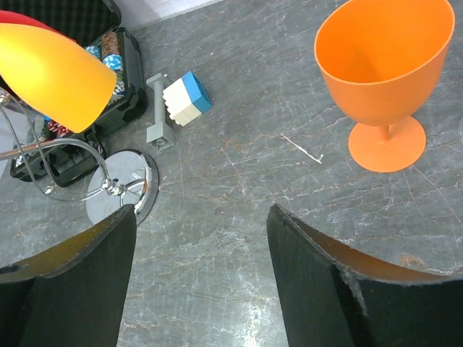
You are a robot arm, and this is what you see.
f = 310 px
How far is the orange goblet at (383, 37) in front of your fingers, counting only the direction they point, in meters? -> 0.165 meters
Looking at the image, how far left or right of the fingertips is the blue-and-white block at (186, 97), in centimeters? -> 2.7 centimeters to the left
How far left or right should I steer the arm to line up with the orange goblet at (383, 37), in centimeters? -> 14.8 centimeters to the right
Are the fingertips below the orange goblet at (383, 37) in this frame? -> yes
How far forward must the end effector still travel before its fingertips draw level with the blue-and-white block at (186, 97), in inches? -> 12.4 inches
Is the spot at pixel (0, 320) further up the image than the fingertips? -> no
